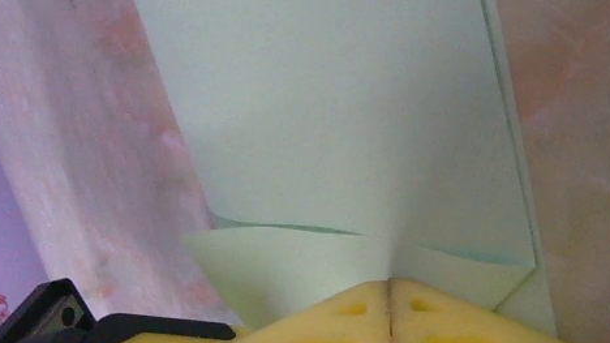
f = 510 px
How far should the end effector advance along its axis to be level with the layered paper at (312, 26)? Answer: About 16mm.
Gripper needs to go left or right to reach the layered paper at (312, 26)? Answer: Left, no doubt.
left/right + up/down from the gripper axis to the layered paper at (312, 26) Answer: It's 14mm left and 48mm up.
